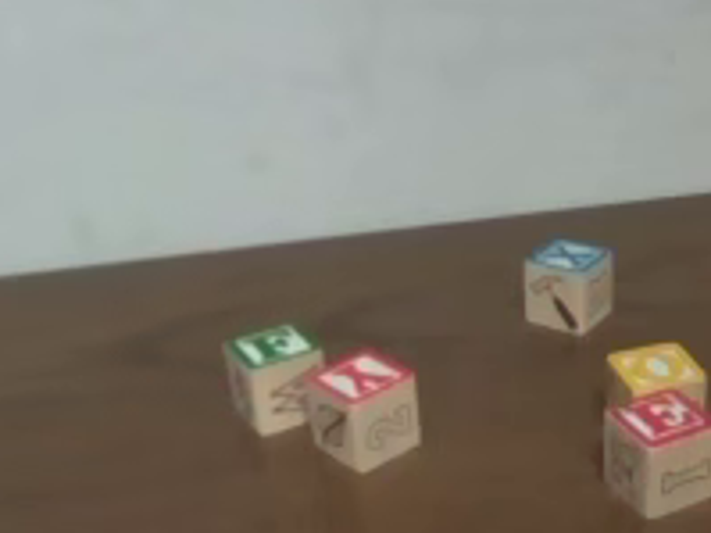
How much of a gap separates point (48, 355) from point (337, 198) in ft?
0.554

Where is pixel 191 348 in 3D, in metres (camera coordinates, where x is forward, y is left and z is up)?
(0.534, 0.070, -0.037)

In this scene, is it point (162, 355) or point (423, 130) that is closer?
point (162, 355)

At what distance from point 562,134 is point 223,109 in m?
0.175

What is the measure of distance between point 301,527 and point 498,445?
0.082m

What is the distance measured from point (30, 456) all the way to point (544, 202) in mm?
303

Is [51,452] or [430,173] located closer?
[51,452]

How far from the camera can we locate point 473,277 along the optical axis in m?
0.572

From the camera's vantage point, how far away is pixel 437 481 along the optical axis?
1.373ft

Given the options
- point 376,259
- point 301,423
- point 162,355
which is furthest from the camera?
point 376,259

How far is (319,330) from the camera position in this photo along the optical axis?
0.536 metres

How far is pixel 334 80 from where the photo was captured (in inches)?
23.70

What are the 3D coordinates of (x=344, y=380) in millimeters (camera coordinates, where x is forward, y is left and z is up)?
(430, 3, -42)

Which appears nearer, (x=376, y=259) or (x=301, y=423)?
(x=301, y=423)

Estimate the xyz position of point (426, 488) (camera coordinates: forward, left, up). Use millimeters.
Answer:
(415, -26, -79)

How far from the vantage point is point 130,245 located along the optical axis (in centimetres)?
62.6

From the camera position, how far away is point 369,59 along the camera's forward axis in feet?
1.965

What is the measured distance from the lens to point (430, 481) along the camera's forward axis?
419mm

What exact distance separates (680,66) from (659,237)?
0.095 m

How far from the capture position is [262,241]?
0.634 m

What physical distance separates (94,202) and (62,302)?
0.184ft

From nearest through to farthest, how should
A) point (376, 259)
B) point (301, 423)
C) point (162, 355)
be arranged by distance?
point (301, 423)
point (162, 355)
point (376, 259)

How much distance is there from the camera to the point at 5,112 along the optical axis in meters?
0.595
